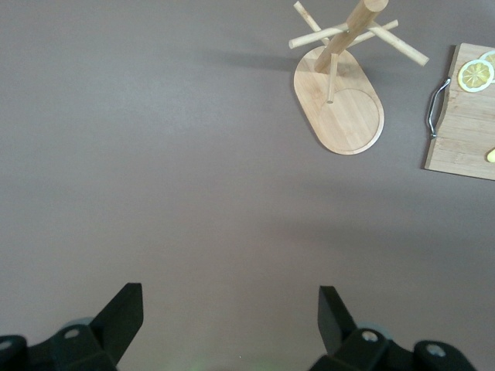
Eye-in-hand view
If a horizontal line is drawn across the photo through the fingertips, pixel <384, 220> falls above it.
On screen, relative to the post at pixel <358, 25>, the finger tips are lower.
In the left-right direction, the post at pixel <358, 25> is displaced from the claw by 132 millimeters to the right.
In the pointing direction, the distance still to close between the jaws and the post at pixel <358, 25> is 191 millimeters.
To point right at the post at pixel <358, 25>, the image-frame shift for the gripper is up.
